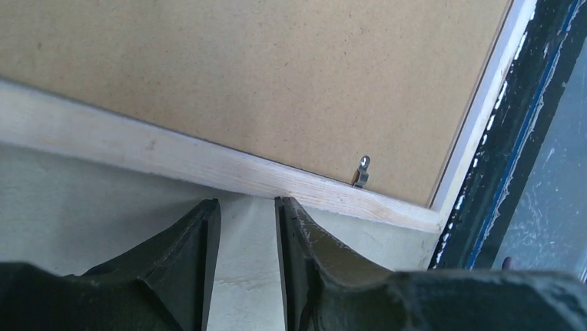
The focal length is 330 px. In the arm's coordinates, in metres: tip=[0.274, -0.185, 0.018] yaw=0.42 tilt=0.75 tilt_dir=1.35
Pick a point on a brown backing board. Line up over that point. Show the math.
Brown backing board: at (305, 61)
Spot straight below the gripper: (239, 197)
Gap right in the image ≈ 0.035 m
Gap up in the image ≈ 0.062 m
Image right, in the arm's axes = (cos(yaw), sin(yaw)) = (cos(0.42), sin(0.42)) = (0.913, 0.408)
Image up, in the arm's axes = (-sin(yaw), cos(yaw)) = (-0.408, 0.913)
Move = gap right × image right + gap up × image up = 0.035 × (0.913, 0.408) + 0.062 × (-0.408, 0.913) = (0.007, 0.071) m
Target = tip + move = (0.274, -0.185) + (0.007, 0.071) = (0.281, -0.114) m
Distance to move = √(0.007² + 0.071²) = 0.071 m
Already lined up (within 0.02 m)? 0.071 ≥ 0.02, so no
